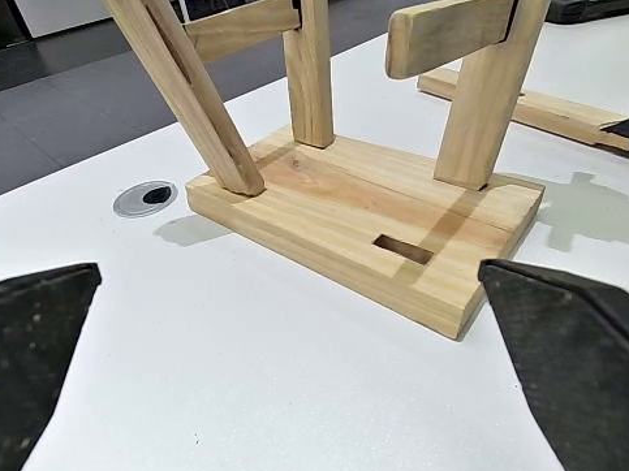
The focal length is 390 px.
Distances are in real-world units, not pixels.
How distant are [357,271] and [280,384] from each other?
78mm

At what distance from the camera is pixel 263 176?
31.6cm

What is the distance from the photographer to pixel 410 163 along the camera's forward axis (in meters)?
0.313

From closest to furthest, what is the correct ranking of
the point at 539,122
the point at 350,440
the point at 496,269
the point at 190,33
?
the point at 496,269 → the point at 350,440 → the point at 190,33 → the point at 539,122

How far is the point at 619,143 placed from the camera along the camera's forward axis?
33.8 cm

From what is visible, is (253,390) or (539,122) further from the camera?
(539,122)

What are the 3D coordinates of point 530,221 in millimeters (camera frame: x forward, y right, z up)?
(280, 153, 9)

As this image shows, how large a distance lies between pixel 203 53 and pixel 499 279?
0.229m

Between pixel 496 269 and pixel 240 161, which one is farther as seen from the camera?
pixel 240 161

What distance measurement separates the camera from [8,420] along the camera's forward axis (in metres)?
0.065

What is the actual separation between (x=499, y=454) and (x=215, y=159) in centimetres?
23.7

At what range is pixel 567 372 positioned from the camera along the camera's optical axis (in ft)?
0.215

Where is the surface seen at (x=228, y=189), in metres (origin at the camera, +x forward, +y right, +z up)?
(0.298, -0.064, 0.034)

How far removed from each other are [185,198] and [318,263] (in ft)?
0.512

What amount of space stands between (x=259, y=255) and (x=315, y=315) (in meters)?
0.071

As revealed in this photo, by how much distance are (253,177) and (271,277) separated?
0.244 feet

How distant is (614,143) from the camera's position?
1.120 feet

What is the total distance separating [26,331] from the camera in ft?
0.233

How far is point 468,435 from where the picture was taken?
0.570ft

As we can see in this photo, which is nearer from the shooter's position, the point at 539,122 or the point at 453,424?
the point at 453,424

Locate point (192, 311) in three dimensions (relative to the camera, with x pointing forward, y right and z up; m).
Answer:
(0.251, -0.079, -0.049)

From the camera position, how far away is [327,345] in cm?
21.9

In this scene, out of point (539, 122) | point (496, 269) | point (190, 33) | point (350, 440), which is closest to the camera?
point (496, 269)
